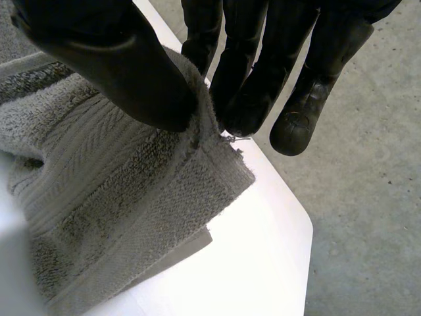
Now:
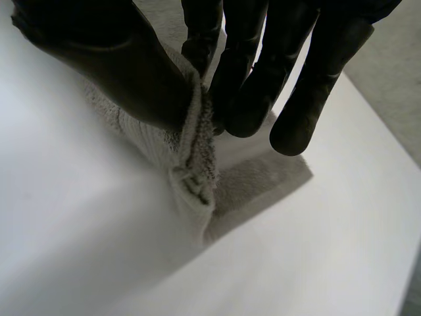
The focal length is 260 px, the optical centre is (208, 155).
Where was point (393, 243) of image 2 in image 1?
[287, 283]
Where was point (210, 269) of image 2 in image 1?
out of view
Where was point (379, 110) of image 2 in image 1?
[266, 150]
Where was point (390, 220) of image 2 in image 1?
[283, 259]
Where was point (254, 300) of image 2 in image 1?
out of view
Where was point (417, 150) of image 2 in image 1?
[297, 186]
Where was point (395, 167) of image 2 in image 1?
[282, 204]
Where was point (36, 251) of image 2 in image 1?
out of view
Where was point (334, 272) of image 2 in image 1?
out of view
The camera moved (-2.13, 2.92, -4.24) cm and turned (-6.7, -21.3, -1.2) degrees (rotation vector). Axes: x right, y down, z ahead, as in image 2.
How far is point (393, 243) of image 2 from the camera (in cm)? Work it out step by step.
Same point in image 1: (287, 283)
Lens distortion: small
With the camera's turn undone = (287, 283) rotated by (6.7, 21.3, 1.2) degrees = (401, 272)
Parallax in y = 272 - 243 = 29 px
Pixels from centre = 272 - 155 = 117 px
Depth = (focal length * move down - pixels from centre * move ahead) / parallax = (260 * 2.92 - 117 * (-4.24)) / 29 = (759.2 - (-496.08)) / 29 = 1255.28 / 29 = 43.3 cm
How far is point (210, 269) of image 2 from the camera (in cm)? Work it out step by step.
Same point in image 1: out of view, so can't triangulate
Depth by eye ≈ 25.1 cm
